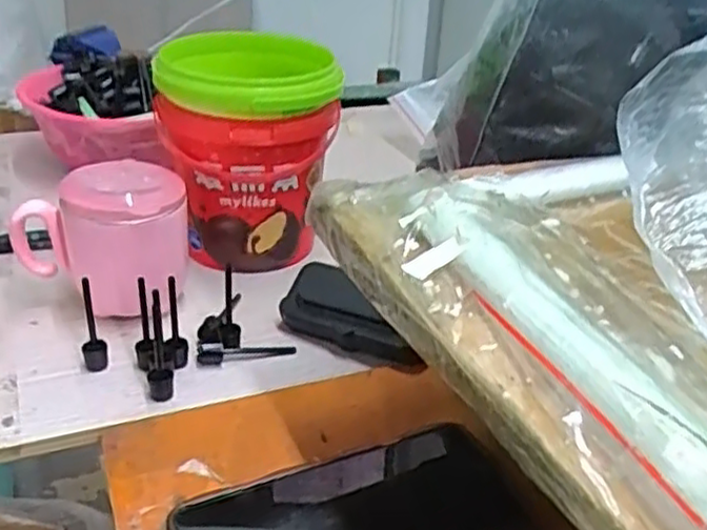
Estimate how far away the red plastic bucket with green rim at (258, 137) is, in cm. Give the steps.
Endpoints: (247, 30), (247, 272)
True span ≈ 18.5 cm
Span in the image = 272 - 30 = 242 px
Focal length ≈ 740 px
Depth = focal length * true span / span in the image = 740 * 18.5 / 242 = 56.6 cm
